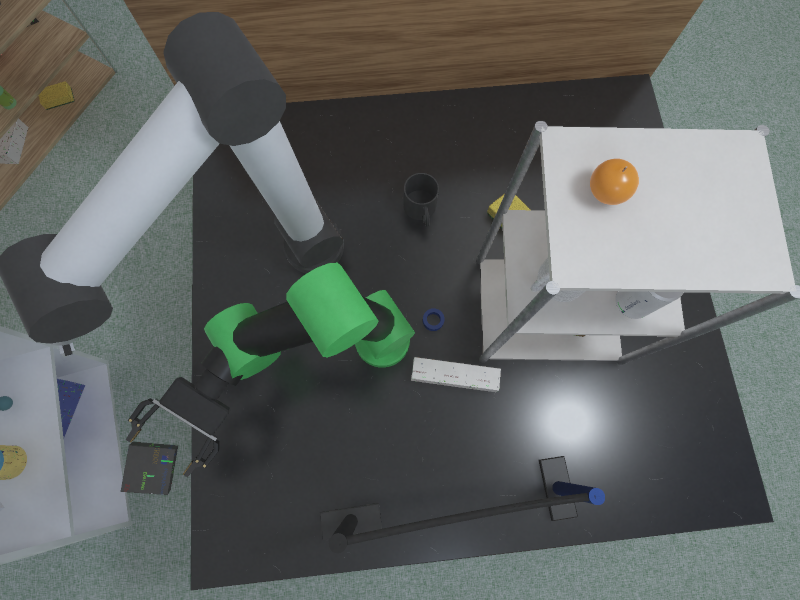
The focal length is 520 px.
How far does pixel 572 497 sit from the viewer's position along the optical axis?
3.010ft

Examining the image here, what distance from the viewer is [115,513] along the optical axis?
1.671m

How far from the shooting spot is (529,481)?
1.129 m

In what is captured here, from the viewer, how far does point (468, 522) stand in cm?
110.5

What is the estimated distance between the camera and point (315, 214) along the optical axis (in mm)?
1059

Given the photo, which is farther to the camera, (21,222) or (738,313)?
(21,222)

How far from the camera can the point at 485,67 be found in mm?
1333

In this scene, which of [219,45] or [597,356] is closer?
[219,45]

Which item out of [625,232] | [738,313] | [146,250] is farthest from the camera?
[146,250]

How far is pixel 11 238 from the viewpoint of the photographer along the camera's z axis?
76.42 inches

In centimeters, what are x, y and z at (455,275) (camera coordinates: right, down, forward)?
(13.3, -5.9, 125.7)

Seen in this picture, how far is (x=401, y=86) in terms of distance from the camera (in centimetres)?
136.9

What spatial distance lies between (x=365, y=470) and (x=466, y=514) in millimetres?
295

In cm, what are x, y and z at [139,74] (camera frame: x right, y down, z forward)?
(-106.6, -92.3, 214.7)

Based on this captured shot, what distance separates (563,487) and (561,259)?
0.567 metres

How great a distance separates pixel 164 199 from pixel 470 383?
719mm

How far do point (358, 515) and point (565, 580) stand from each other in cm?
93.1
